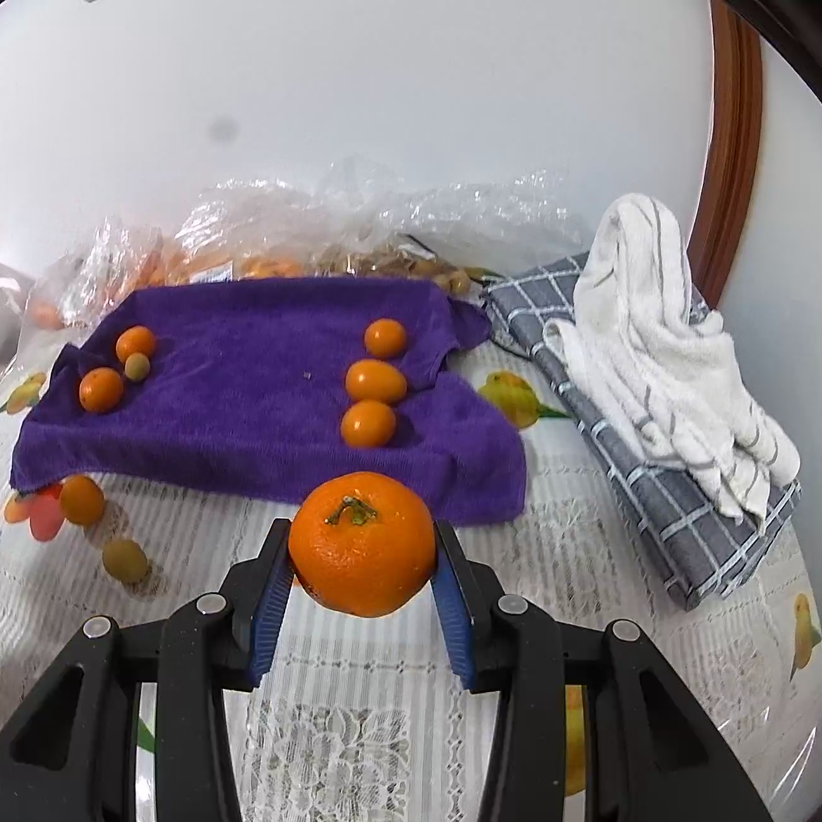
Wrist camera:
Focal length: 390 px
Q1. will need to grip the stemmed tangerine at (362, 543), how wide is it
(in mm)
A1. Approximately 39 mm.

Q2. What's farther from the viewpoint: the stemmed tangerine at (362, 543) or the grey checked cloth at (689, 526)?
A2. The grey checked cloth.

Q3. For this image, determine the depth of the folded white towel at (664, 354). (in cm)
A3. Approximately 20.2 cm.

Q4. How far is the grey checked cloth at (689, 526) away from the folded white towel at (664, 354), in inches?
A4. Approximately 4.5 in.

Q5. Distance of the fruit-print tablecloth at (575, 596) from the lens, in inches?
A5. Approximately 7.1 in.

